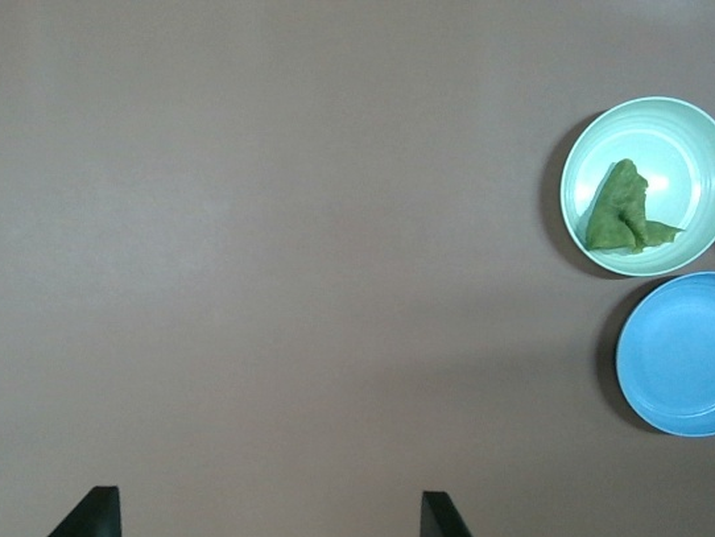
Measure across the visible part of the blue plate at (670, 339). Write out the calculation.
Actual span: about 18.3 cm
Edges: (668, 281), (668, 432)
Span in the image = 432 - 281 = 151 px
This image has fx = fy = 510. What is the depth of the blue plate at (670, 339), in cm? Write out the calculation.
Distance = focal length * actual span / span in the image = 510 * 18.3 / 151 = 61.8 cm
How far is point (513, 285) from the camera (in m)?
0.62
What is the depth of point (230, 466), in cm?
64.3
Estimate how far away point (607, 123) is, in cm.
57.7
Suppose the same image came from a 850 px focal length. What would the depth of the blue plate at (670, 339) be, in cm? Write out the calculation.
Distance = focal length * actual span / span in the image = 850 * 18.3 / 151 = 103.0 cm
